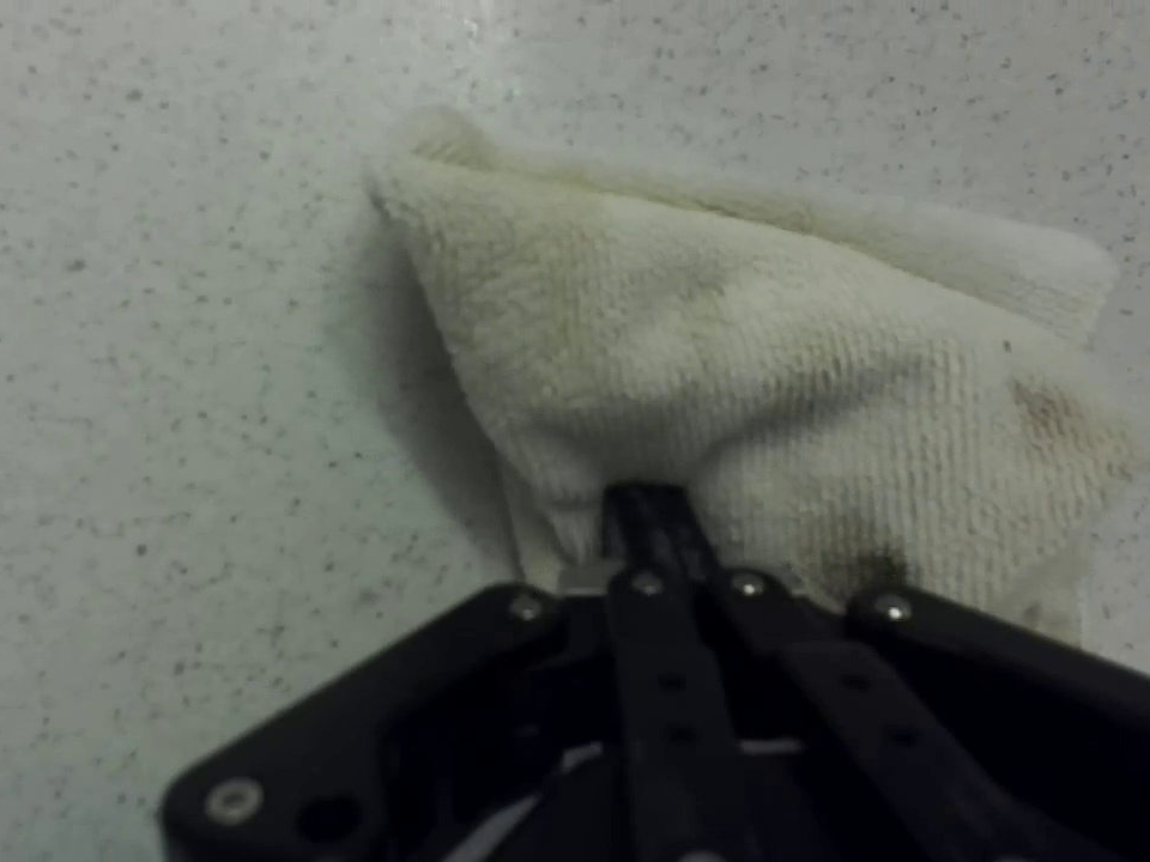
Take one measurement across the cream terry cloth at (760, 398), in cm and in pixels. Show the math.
Real size ≈ 12.3 cm
Endpoints: (441, 335), (1141, 475)
Size in pixels = √((1141 - 441)² + (475 - 335)²) = 714 px
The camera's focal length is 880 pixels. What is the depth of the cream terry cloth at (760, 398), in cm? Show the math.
Distance = focal length × real size / size in pixels = 880 × 12.3 / 714 = 15.2 cm
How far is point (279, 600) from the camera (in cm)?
17.7
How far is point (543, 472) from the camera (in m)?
0.156
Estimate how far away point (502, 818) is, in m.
0.115
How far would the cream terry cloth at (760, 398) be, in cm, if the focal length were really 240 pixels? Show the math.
Distance = focal length × real size / size in pixels = 240 × 12.3 / 714 = 4.1 cm
